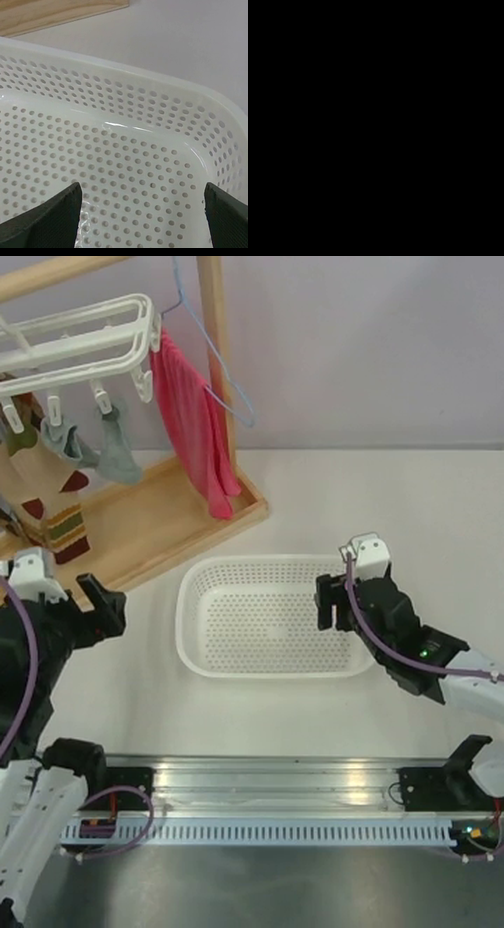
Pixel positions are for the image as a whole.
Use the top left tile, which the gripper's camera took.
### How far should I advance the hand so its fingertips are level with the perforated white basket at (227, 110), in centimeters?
roughly 8.8 centimeters

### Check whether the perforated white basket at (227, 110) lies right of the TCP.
yes

